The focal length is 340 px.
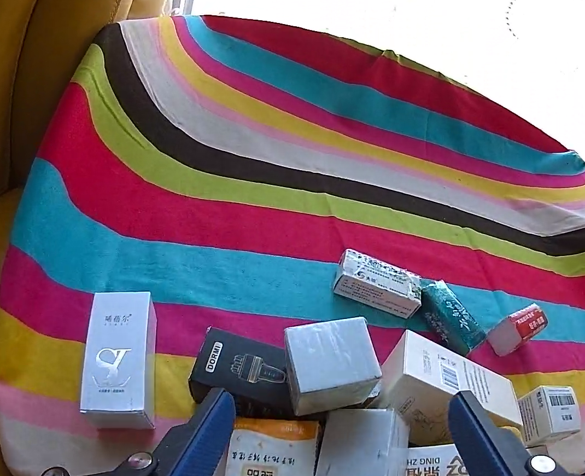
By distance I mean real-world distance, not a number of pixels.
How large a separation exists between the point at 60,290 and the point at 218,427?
0.663 ft

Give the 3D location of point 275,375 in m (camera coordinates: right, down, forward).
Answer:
(-0.011, 0.076, 0.179)

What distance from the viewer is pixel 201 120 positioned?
0.397 metres

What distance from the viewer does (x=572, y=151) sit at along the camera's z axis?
534 mm

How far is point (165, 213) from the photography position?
307 mm

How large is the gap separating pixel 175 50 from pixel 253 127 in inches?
6.22

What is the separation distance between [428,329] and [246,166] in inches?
10.46

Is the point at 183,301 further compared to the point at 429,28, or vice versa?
the point at 429,28

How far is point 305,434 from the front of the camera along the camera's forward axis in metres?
0.155

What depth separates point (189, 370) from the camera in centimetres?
20.9

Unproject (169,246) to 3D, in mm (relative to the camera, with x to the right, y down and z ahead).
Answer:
(-108, 4, 282)

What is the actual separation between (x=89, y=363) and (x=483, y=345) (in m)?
0.323

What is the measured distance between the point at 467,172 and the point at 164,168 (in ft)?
1.614

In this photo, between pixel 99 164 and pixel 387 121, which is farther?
pixel 387 121

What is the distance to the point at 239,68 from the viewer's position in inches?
18.77

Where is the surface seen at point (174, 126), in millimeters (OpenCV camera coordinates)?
(-138, -133, 360)

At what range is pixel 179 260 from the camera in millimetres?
274

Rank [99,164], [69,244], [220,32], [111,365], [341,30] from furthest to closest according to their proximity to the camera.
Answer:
[341,30] → [220,32] → [99,164] → [69,244] → [111,365]

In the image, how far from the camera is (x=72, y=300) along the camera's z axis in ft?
0.718

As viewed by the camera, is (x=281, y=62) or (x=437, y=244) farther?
(x=281, y=62)

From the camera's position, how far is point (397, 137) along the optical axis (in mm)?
540

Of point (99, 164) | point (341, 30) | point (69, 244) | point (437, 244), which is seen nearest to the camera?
point (69, 244)

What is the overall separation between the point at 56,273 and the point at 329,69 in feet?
1.582
